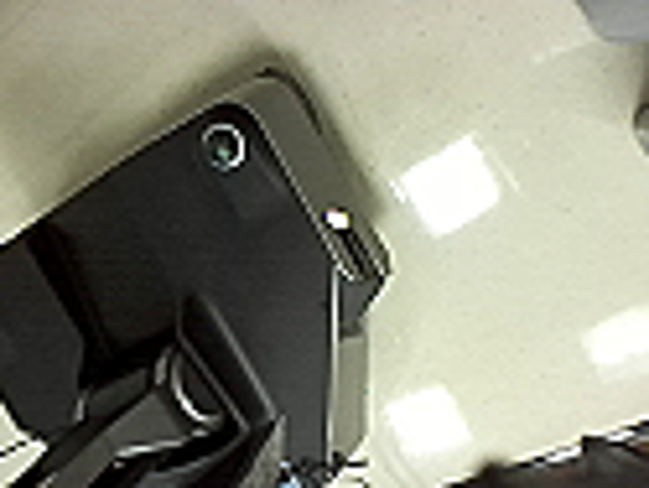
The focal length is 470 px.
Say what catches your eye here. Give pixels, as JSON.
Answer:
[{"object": "glossy pale floor", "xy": [449, 184]}]

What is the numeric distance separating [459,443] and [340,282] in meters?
0.61

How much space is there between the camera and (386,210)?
84.1cm

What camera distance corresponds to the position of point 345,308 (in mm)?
603

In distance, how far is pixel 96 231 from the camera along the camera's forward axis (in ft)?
2.32

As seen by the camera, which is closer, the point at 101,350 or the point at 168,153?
the point at 168,153

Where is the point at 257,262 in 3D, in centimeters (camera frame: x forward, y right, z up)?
(60.0, -8.4, -2.3)

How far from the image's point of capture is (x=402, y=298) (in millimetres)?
890

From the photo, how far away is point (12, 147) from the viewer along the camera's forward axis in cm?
99.0

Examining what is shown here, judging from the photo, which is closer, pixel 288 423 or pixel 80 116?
pixel 288 423

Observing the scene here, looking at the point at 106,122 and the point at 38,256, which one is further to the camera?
the point at 106,122

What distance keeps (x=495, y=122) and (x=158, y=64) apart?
0.60 metres

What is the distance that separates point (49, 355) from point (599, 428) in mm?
982

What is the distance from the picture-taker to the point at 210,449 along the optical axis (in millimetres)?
671

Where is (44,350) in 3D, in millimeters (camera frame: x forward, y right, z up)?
(745, -421, -161)

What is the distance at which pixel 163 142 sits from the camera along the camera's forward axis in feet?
1.96

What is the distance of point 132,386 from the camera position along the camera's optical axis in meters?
0.61

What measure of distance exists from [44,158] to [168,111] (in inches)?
11.77
